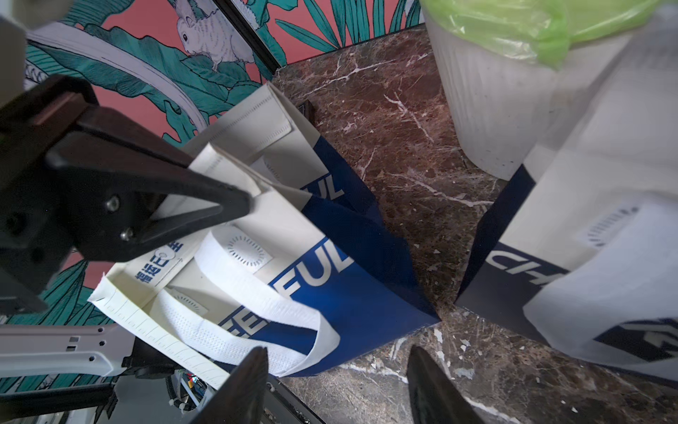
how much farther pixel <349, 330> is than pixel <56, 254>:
106mm
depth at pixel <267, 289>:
153mm
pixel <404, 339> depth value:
313mm
